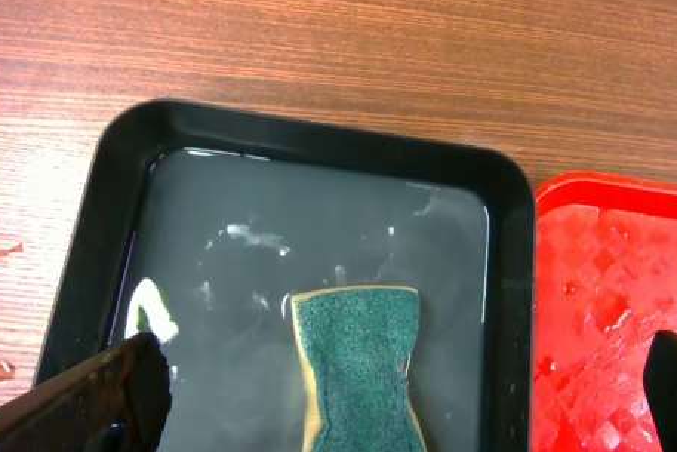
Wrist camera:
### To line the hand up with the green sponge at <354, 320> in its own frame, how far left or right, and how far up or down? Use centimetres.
left by 2 / down by 7

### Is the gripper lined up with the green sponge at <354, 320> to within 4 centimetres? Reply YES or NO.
NO

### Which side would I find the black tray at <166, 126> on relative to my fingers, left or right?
left

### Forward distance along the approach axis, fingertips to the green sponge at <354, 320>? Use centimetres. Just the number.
10

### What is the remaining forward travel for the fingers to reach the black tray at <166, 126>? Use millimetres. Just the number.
134

